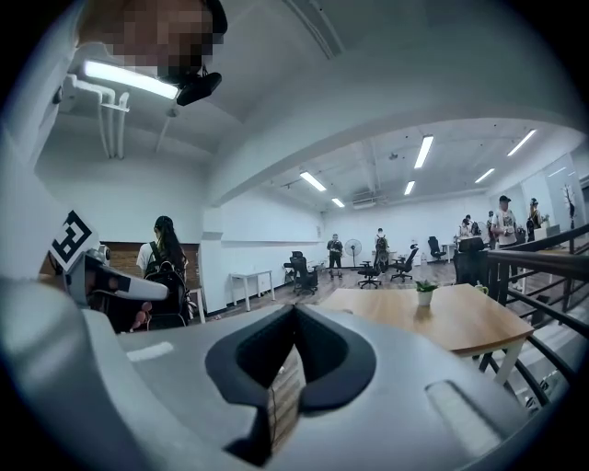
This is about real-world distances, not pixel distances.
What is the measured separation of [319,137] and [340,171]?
3.243 meters

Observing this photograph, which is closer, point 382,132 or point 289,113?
point 382,132

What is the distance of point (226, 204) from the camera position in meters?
2.896

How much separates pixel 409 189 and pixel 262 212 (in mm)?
4869

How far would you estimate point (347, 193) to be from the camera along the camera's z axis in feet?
18.552

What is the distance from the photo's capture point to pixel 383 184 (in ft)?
16.530

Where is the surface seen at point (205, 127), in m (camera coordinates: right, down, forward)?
(-1.515, -1.824, 1.752)

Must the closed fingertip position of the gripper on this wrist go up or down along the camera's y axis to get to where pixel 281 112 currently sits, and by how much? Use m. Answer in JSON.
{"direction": "up", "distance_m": 1.573}

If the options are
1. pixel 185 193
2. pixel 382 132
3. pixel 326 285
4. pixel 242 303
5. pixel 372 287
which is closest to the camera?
pixel 382 132

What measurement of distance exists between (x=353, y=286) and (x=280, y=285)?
218.2cm

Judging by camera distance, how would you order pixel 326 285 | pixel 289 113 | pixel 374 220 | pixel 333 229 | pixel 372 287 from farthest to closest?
1. pixel 333 229
2. pixel 374 220
3. pixel 326 285
4. pixel 372 287
5. pixel 289 113

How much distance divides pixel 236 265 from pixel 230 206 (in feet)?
4.477

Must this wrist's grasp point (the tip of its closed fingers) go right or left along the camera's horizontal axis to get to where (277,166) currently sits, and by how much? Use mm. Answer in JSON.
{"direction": "left", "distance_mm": 191}

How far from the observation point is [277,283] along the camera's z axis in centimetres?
404.1

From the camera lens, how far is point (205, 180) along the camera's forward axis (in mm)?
2475

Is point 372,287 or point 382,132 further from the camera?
point 372,287

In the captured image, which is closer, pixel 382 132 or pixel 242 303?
pixel 382 132

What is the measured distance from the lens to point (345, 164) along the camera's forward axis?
11.331 ft

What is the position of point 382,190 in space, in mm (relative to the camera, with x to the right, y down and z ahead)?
(3797, -1897, 5261)

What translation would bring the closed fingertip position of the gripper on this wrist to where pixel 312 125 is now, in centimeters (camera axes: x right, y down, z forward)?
(18.2, -113.8, 105.2)

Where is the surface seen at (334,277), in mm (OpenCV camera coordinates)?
(1477, 1597, 4906)

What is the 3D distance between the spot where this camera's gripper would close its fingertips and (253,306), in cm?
311.5

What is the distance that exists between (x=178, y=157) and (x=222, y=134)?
3.213 ft

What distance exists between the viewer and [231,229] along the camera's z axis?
2.950 m

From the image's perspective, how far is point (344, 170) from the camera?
3911 millimetres

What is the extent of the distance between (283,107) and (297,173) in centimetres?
246.0

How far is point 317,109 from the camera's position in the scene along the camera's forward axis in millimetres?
1122
